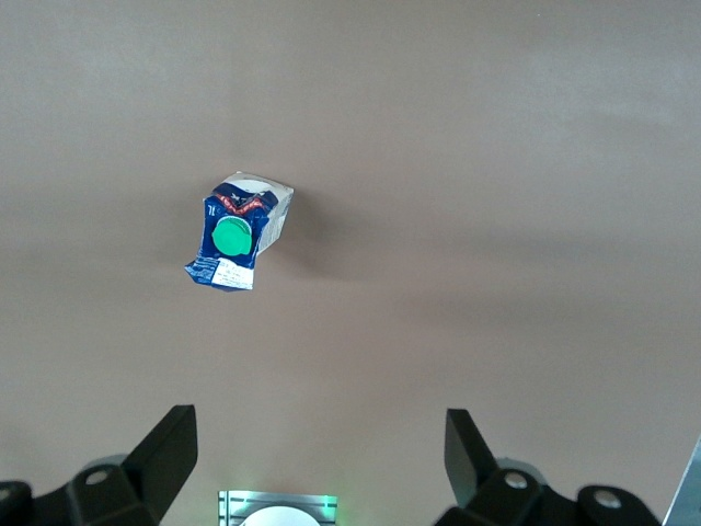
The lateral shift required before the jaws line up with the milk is 8.6 cm left.
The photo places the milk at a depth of 36.7 cm.
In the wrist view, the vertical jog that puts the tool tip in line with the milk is 6.5 cm up.
